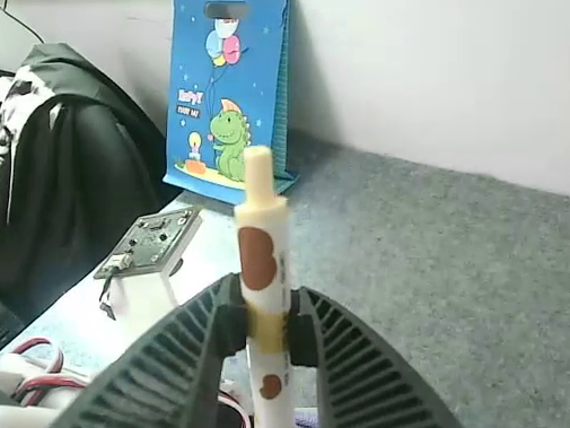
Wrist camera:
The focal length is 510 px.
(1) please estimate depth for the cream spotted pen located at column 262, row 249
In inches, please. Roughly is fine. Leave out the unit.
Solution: 5
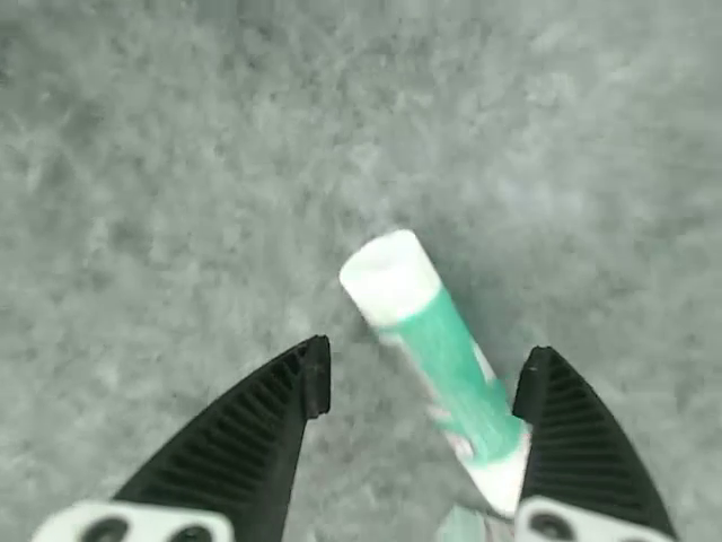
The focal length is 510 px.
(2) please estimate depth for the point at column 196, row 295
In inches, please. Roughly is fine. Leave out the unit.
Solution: 6
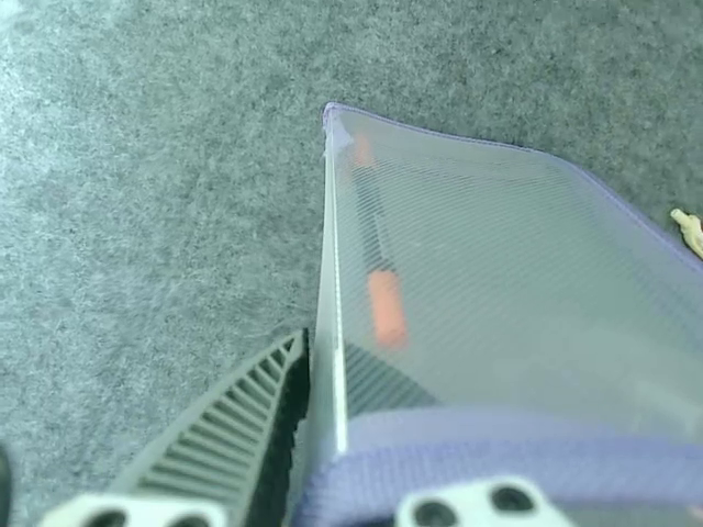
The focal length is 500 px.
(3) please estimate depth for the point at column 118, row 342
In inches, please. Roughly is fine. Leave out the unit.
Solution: 10
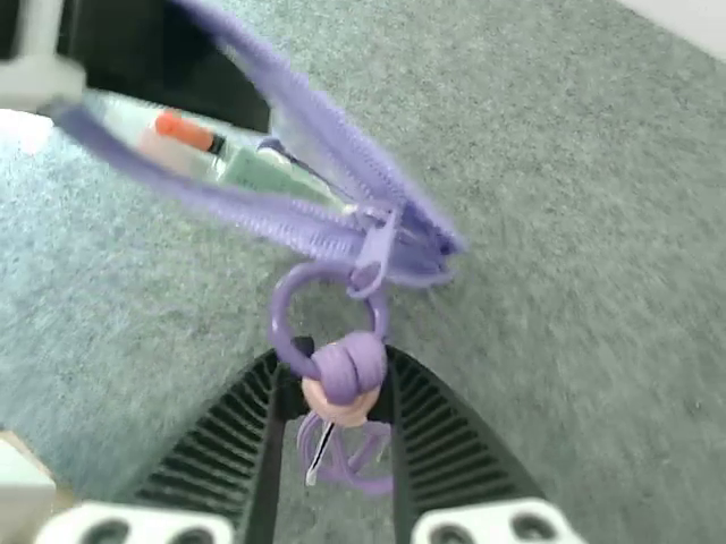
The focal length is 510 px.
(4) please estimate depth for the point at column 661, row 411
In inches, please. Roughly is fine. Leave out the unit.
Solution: 11
